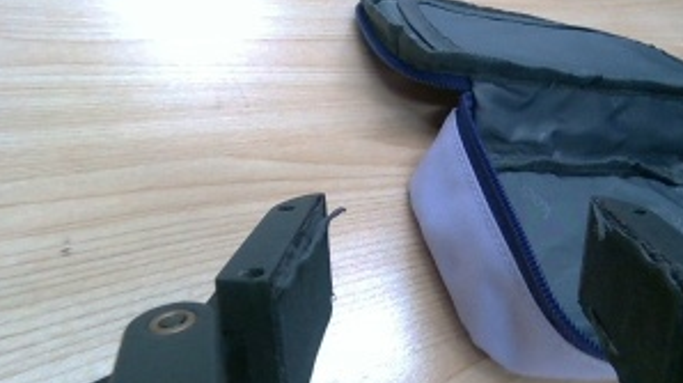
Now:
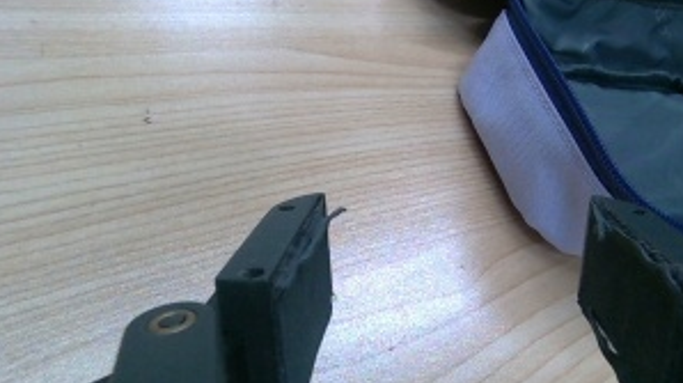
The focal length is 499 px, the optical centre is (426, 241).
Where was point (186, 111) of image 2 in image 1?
[111, 236]
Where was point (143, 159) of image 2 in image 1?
[57, 297]
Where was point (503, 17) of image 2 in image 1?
[452, 116]
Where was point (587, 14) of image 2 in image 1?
[542, 105]
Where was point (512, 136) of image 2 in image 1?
[458, 250]
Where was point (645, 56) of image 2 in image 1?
[603, 140]
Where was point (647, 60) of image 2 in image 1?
[606, 145]
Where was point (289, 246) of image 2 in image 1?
on the gripper
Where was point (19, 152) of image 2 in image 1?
out of view
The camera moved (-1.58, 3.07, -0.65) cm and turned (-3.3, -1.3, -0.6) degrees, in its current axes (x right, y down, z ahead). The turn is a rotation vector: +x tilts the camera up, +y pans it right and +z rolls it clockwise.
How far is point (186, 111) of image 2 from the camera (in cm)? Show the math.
In image 1: (111, 236)
Lens distortion: small
Corrected for the turn = (111, 236) rotated by (3.3, 1.3, 0.6) degrees = (126, 204)
Shift in y = 204 − 111 = 93 px
Pixels from centre = 204 − 241 = -37 px
Depth = (focal length × move down − pixels from centre × move ahead) ÷ shift = (499 × 3.07 − (-37) × (-0.65)) ÷ 93 = (1531.93 − 24.05) ÷ 93 = 1507.88 ÷ 93 = 16.2 cm
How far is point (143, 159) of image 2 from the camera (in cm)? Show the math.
In image 1: (57, 297)
Lens distortion: small
Corrected for the turn = (57, 297) rotated by (3.3, 1.3, 0.6) degrees = (75, 264)
Shift in y = 264 − 159 = 105 px
Pixels from centre = 264 − 241 = 23 px
Depth = (focal length × move down − pixels from centre × move ahead) ÷ shift = (499 × 3.07 − 23 × (-0.65)) ÷ 105 = (1531.93 − (-14.95)) ÷ 105 = 1546.88 ÷ 105 = 14.7 cm
